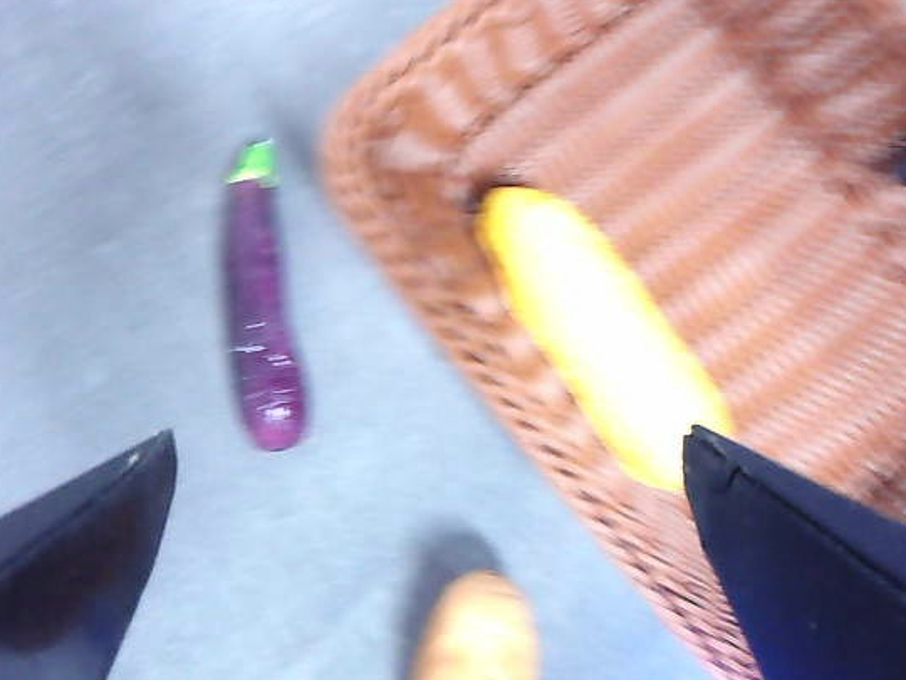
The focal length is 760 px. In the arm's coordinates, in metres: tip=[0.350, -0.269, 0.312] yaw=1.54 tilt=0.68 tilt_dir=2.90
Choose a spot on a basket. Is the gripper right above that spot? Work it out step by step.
Basket: pixel (819, 146)
Spot straight below the gripper: (340, 511)
Gap right in the picture ≈ 0.221 m
Gap up in the picture ≈ 0.168 m
Picture right, in the arm's axes = (cos(yaw), sin(yaw)) = (cos(1.54), sin(1.54)) = (0.031, 1.000)
Picture up, in the arm's axes = (-sin(yaw), cos(yaw)) = (-1.000, 0.031)
Move = gap right × picture right + gap up × picture up = 0.221 × (0.031, 1.000) + 0.168 × (-1.000, 0.031) = (-0.161, 0.226) m
Target = tip + move = (0.350, -0.269) + (-0.161, 0.226) = (0.189, -0.043) m
Distance to move = √((-0.161)² + 0.226²) = 0.277 m
Lined up (within 0.02 m)? 0.277 ≥ 0.02, so no
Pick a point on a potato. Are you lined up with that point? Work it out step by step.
Potato: pixel (475, 645)
Spot straight below the gripper: (340, 511)
Gap right in the picture ≈ 0.063 m
Gap up in the picture ≈ -0.062 m
Picture right, in the arm's axes = (cos(yaw), sin(yaw)) = (cos(1.54), sin(1.54)) = (0.031, 1.000)
Picture up, in the arm's axes = (-sin(yaw), cos(yaw)) = (-1.000, 0.031)
Move = gap right × picture right + gap up × picture up = 0.063 × (0.031, 1.000) + (-0.062) × (-1.000, 0.031) = (0.064, 0.061) m
Target = tip + move = (0.350, -0.269) + (0.064, 0.061) = (0.414, -0.208) m
Distance to move = √(0.064² + 0.061²) = 0.088 m
Lined up (within 0.02 m)? 0.088 ≥ 0.02, so no
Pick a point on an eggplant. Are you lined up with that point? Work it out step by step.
Eggplant: pixel (264, 341)
Spot straight below the gripper: (340, 511)
Gap right in the picture ≈ -0.044 m
Gap up in the picture ≈ 0.082 m
Picture right, in the arm's axes = (cos(yaw), sin(yaw)) = (cos(1.54), sin(1.54)) = (0.031, 1.000)
Picture up, in the arm's axes = (-sin(yaw), cos(yaw)) = (-1.000, 0.031)
Move = gap right × picture right + gap up × picture up = -0.044 × (0.031, 1.000) + 0.082 × (-1.000, 0.031) = (-0.083, -0.041) m
Target = tip + move = (0.350, -0.269) + (-0.083, -0.041) = (0.267, -0.310) m
Distance to move = √((-0.083)² + (-0.041)²) = 0.093 m
Lined up (within 0.02 m)? 0.093 ≥ 0.02, so no
